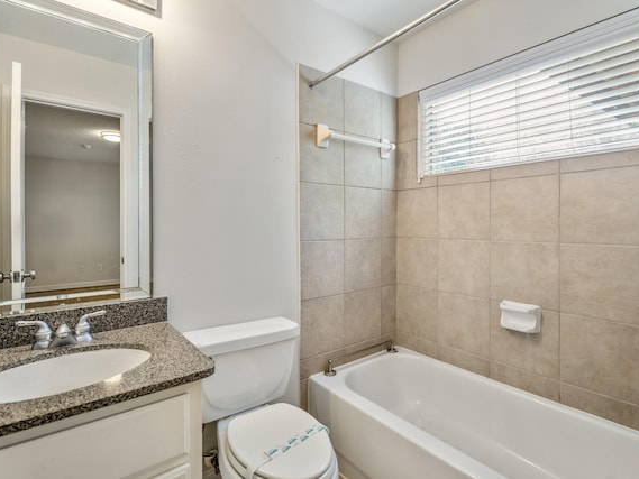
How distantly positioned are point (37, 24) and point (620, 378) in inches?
106

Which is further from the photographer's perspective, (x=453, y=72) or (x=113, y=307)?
(x=453, y=72)

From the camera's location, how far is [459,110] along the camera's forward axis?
204cm

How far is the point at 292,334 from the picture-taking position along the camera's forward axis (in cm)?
157

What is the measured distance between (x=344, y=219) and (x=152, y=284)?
1.09 m

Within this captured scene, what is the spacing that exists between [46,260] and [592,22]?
2.44 m

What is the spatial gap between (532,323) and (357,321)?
0.95 meters

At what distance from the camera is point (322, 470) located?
1.10 m

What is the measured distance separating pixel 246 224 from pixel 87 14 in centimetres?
101

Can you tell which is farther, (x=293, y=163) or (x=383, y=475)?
(x=293, y=163)

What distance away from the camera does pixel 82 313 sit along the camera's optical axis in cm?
125

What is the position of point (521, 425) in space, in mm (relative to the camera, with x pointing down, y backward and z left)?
(919, -1643, -998)

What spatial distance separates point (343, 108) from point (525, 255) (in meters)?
1.30

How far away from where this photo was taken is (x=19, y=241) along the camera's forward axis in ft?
3.98

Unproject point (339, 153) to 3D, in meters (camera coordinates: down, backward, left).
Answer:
(-0.51, -2.00, -0.12)

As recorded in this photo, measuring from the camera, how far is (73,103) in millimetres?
1292

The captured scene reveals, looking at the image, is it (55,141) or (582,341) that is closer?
(55,141)

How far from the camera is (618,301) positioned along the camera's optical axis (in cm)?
143

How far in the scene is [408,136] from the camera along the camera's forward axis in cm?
227

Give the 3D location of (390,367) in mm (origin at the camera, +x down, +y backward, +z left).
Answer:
(821, -2158, -457)

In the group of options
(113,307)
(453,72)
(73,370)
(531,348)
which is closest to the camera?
(73,370)

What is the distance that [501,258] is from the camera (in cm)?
181

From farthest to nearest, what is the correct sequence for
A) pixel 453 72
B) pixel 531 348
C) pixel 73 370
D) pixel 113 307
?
pixel 453 72 → pixel 531 348 → pixel 113 307 → pixel 73 370
